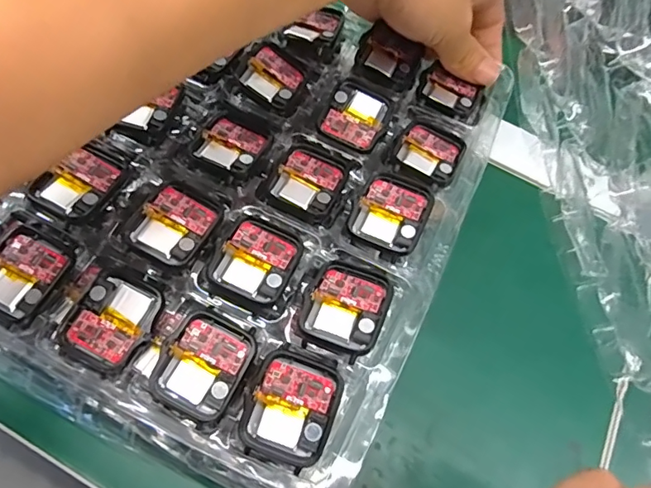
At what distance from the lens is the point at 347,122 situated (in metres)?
0.292

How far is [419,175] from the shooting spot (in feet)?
0.901

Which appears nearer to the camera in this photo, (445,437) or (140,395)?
(140,395)

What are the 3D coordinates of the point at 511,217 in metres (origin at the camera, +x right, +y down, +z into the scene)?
(0.126, -0.018, 0.339)

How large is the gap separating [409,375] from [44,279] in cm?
20.0

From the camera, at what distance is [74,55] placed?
0.160 metres

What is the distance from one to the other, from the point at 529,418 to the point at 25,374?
0.842 feet

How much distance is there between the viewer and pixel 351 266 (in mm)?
245

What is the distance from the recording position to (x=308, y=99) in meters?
0.297

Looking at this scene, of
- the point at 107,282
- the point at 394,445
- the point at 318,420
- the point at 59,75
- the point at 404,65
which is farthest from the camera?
the point at 404,65

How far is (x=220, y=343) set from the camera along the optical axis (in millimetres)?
225

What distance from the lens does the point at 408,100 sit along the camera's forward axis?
11.95 inches

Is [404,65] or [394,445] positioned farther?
[404,65]

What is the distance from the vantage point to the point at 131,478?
0.796 feet

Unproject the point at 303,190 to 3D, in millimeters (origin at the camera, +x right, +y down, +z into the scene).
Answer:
(-12, -28, 267)

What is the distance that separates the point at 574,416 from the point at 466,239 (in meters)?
0.125

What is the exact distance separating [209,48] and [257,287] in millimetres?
106

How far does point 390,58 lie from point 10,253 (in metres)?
0.242

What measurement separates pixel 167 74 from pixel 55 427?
7.37 inches

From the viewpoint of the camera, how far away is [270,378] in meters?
0.215

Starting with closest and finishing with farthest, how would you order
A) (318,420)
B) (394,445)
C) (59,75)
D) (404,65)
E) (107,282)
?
(59,75) → (318,420) → (107,282) → (394,445) → (404,65)

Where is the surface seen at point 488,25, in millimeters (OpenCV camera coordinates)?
(103, -138, 320)
